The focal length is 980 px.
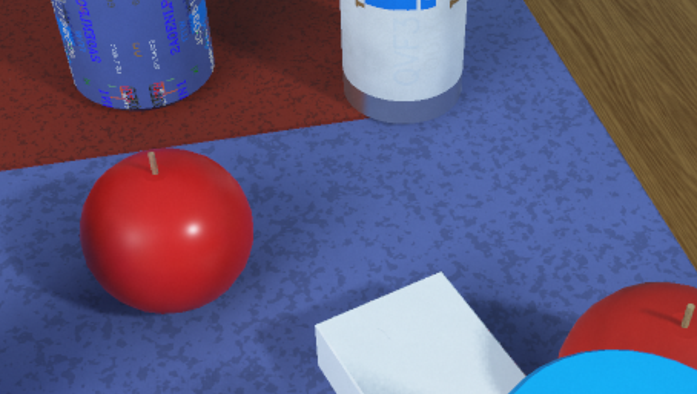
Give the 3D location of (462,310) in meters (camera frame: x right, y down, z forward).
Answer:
(0.046, 0.046, 0.396)

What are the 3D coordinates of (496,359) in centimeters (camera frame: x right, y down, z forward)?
(5.7, 6.3, 37.7)

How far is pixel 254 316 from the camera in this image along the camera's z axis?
434 millimetres

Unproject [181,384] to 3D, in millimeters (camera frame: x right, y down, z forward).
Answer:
(-68, 77, 409)

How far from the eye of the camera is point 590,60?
203.5 centimetres

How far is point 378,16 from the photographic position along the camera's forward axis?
1.584 feet

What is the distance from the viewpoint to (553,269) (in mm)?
449

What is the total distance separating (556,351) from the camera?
0.414 meters

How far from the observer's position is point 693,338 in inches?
12.75

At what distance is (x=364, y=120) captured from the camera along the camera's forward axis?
1.744 ft

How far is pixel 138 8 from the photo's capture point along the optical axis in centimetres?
49.0

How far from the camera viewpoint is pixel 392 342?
0.385 metres
